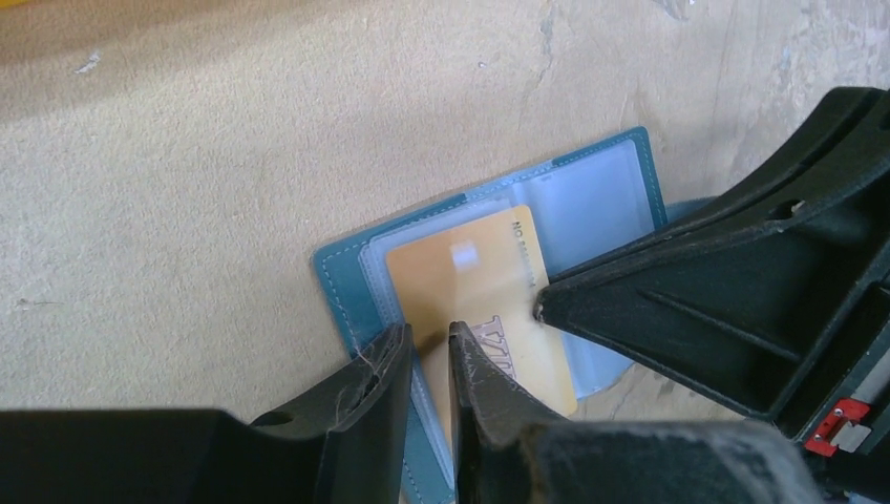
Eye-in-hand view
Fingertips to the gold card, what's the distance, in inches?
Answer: about 1 inch
